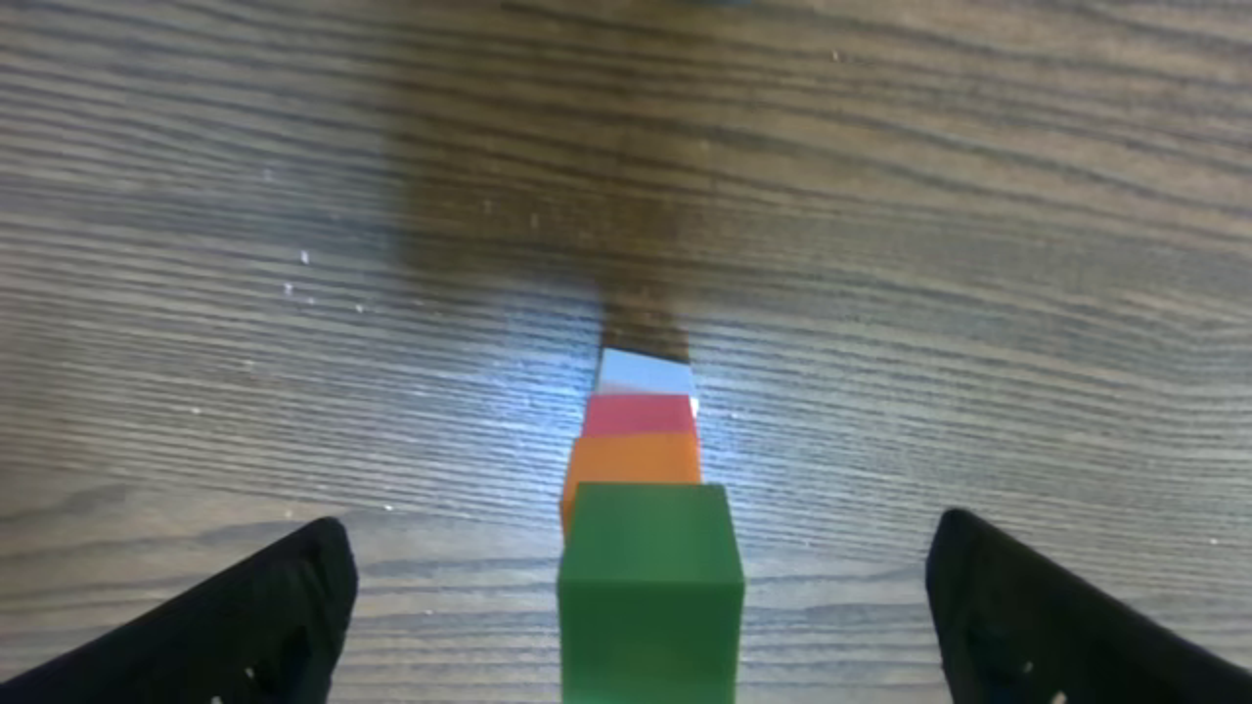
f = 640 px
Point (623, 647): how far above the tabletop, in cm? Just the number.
10.3
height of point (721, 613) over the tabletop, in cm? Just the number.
10.3
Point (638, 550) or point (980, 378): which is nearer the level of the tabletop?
point (980, 378)
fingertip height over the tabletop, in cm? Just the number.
9.2
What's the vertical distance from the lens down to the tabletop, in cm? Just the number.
17.7
